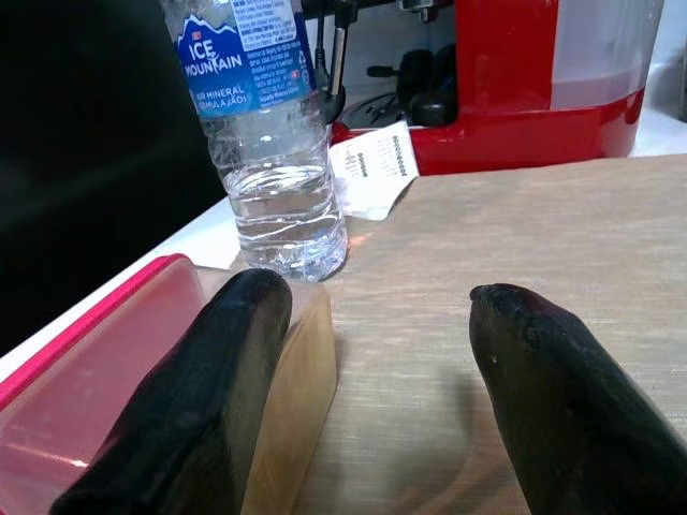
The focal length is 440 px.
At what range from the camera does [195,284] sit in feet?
0.53

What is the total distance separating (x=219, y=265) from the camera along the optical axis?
11.41 inches

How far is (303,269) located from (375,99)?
310 mm

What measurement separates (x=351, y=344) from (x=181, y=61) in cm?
14.9

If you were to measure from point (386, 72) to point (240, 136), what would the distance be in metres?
0.36

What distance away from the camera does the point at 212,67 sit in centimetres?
18.8

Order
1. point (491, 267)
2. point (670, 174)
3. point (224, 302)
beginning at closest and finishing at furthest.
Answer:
1. point (224, 302)
2. point (491, 267)
3. point (670, 174)

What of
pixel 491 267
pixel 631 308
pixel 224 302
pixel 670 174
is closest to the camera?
pixel 224 302

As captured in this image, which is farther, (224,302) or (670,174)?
(670,174)

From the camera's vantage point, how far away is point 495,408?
92mm

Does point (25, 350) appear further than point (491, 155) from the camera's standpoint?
No

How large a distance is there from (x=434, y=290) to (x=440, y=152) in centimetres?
16.7

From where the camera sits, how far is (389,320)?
0.673 feet

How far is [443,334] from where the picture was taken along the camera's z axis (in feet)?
0.62

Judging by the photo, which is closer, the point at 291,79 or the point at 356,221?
the point at 291,79

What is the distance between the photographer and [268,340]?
8.7 cm

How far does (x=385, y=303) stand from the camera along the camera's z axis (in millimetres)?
219

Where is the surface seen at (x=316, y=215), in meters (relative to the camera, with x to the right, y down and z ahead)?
(-0.015, -0.019, 0.232)

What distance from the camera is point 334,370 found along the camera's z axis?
0.17m

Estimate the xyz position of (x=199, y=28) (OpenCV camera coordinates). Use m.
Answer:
(-0.061, -0.093, 0.181)

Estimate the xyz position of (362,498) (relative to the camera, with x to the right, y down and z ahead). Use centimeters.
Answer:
(0.6, 7.7, 13.3)

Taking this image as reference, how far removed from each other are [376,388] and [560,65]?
266 millimetres

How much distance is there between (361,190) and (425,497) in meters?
0.24
